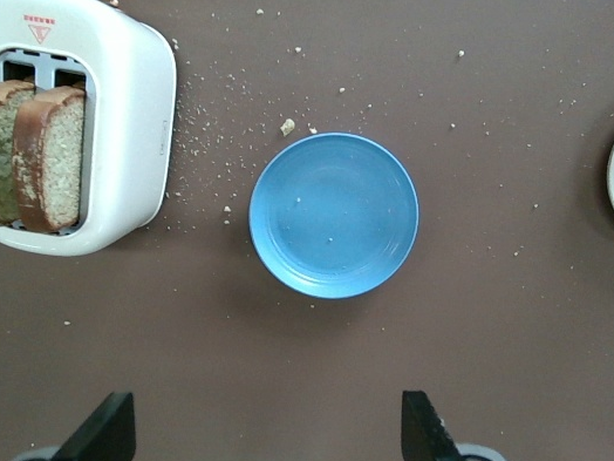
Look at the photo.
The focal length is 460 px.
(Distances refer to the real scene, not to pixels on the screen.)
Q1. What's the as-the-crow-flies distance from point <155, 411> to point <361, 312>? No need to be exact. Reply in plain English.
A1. The real-world distance between point <155, 411> and point <361, 312> is approximately 31cm.

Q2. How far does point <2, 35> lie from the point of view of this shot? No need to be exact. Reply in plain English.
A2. The range from the camera to point <2, 35> is 35cm.

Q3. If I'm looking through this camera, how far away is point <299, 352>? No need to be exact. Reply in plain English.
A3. The camera's distance to point <299, 352> comes out to 60cm.

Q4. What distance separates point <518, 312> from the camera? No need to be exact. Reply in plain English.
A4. Point <518, 312> sits 59cm from the camera.

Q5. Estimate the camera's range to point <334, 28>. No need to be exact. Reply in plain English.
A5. Along the camera's viewing axis, point <334, 28> is 50cm out.

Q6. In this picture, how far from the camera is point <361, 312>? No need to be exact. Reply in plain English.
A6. From the lens, point <361, 312> is about 59cm away.

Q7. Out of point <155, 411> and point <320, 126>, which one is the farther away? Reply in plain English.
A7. Given point <155, 411> and point <320, 126>, the farther one from the lens is point <155, 411>.

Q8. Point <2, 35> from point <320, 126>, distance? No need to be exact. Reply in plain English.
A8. The actual distance between point <2, 35> and point <320, 126> is close to 31cm.

